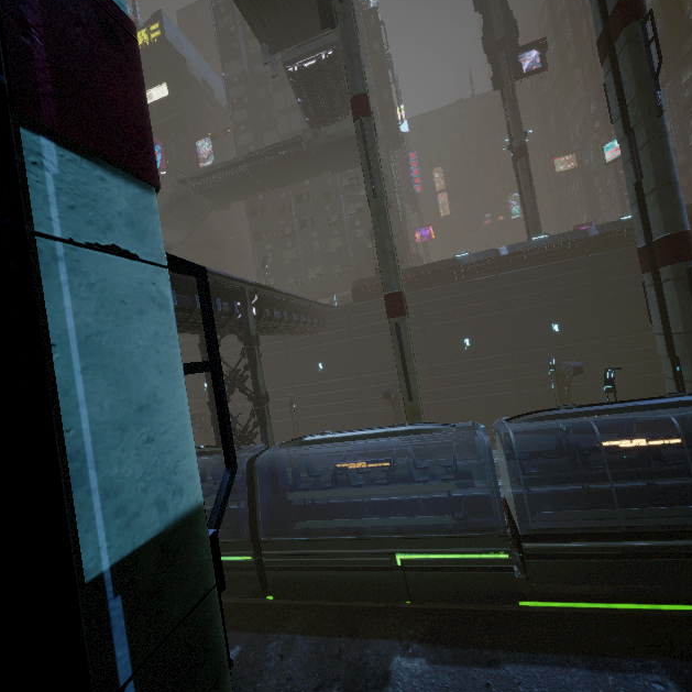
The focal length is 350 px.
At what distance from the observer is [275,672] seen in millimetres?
10502

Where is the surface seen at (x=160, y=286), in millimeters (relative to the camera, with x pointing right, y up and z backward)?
(-1138, 365, -2147)

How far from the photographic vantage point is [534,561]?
9.92m

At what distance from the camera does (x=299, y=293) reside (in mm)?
42721

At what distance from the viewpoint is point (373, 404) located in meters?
29.1

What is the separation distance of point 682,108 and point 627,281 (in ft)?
94.2

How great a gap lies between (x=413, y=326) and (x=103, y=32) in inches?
1062

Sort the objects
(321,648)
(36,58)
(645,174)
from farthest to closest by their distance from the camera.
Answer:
1. (645,174)
2. (321,648)
3. (36,58)

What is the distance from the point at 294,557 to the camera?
39.0 feet

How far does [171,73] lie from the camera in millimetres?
46138

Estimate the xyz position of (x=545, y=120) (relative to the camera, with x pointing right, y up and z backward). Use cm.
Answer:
(4114, 4665, -7271)

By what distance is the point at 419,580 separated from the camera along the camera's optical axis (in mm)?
10830

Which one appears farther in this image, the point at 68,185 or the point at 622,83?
the point at 622,83

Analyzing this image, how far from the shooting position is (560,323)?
25.6 metres

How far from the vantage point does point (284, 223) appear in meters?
43.1

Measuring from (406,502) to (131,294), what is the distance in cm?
1349

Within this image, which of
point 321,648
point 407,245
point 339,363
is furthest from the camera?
point 407,245

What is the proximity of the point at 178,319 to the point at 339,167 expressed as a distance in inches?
1082

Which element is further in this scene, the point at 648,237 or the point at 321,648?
the point at 648,237

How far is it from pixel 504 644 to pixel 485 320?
20.4 m

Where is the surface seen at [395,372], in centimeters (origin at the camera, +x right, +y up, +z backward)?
(400, -212, -2853)

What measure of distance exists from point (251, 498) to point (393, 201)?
1403 inches

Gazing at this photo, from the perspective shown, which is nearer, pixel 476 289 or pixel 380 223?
pixel 380 223
